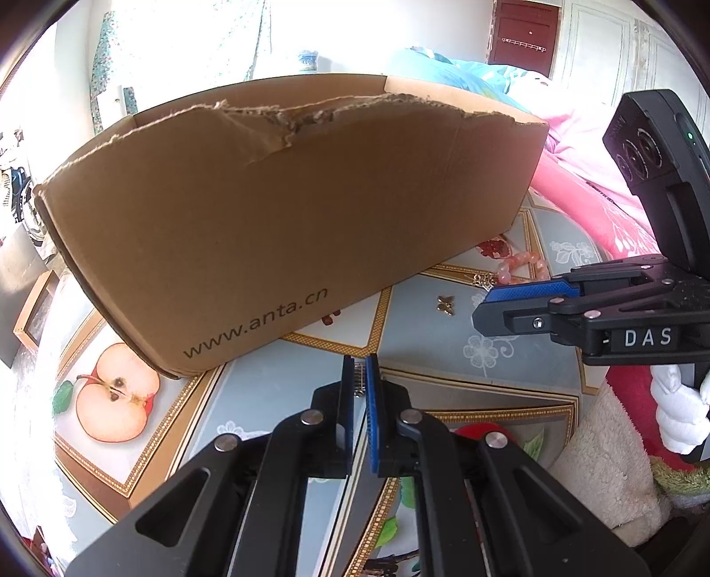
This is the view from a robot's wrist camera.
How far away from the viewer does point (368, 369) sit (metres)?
0.110 m

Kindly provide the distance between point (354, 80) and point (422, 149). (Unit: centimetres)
24.0 cm

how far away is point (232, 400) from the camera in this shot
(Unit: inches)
4.5 in

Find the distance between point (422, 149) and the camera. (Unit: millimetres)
100 mm

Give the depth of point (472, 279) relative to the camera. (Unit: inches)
7.0 in

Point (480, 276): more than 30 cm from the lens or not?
no

